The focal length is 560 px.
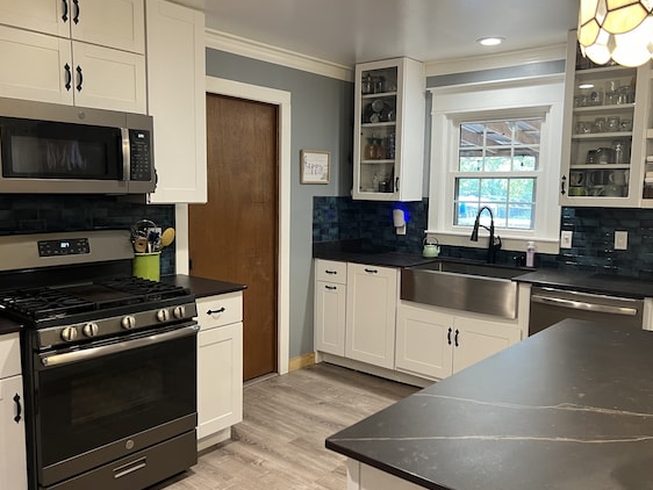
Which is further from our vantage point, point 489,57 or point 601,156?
point 489,57

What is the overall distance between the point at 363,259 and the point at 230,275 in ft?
3.23

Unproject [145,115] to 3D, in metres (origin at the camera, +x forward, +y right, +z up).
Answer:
(2.83, -0.90, 0.65)

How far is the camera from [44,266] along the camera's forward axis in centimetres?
266

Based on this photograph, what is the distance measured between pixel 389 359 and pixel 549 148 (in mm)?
1855

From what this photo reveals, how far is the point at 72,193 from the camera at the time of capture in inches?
101

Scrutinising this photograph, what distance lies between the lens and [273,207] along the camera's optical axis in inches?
162

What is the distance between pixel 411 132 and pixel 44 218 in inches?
103

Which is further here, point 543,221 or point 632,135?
point 543,221

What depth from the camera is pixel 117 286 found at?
2762mm

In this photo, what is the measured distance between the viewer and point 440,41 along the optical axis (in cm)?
366

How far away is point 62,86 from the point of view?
2.53 meters

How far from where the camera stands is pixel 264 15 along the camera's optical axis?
319cm

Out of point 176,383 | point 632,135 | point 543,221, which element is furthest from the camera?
point 543,221

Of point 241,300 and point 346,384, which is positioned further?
point 346,384

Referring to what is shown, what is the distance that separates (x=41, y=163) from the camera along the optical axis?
246 cm

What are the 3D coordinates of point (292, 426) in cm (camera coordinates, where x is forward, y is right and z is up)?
(335, -20, -108)

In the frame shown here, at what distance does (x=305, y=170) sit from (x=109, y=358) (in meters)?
2.27

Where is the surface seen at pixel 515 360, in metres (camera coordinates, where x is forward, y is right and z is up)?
(1.76, 0.59, -0.36)

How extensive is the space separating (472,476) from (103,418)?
5.92 ft

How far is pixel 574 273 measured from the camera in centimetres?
362

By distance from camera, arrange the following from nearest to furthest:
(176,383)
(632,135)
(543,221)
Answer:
(176,383), (632,135), (543,221)

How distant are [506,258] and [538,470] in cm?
311
